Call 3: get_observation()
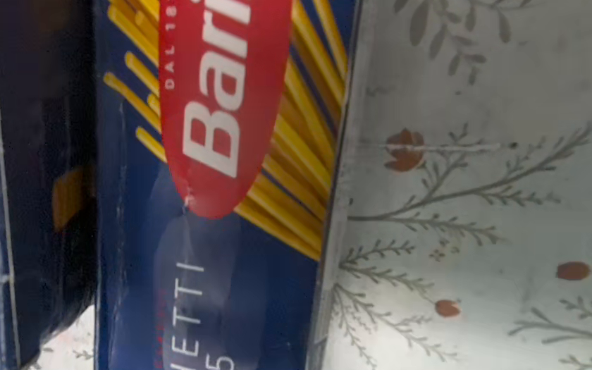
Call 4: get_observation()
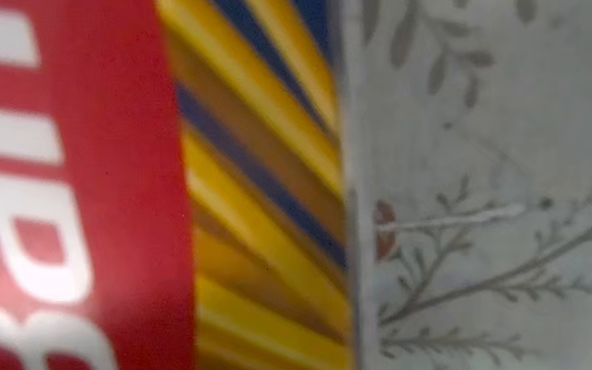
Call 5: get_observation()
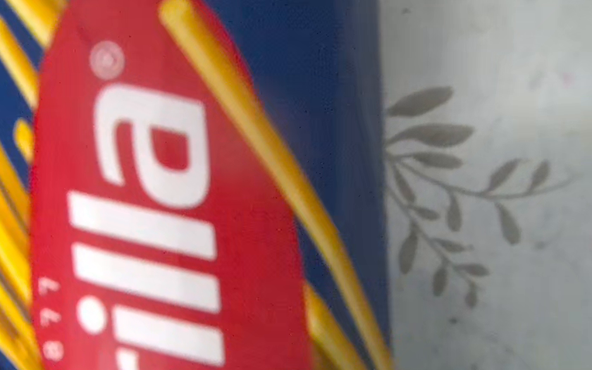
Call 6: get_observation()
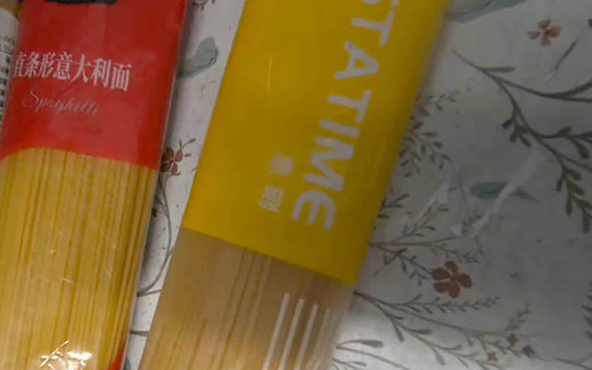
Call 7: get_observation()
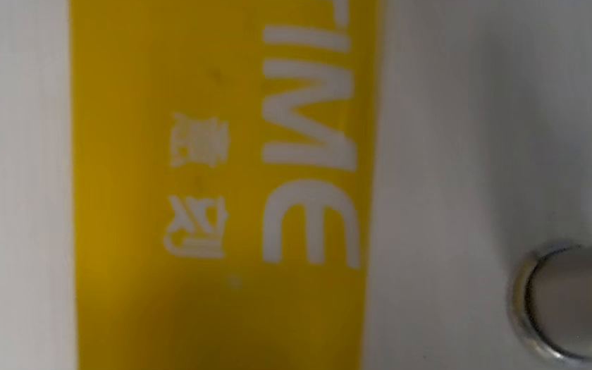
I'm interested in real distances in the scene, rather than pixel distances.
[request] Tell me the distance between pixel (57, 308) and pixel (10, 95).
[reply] 2.4 in
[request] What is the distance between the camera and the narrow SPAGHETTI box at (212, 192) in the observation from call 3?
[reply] 4.8 in
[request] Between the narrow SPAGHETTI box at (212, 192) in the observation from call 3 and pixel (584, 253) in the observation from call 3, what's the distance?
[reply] 4.5 in
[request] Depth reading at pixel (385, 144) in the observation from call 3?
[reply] 6.2 in
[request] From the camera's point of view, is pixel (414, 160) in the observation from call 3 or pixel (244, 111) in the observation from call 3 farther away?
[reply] pixel (414, 160) in the observation from call 3
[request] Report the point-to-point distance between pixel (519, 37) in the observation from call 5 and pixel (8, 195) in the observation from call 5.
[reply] 3.5 in
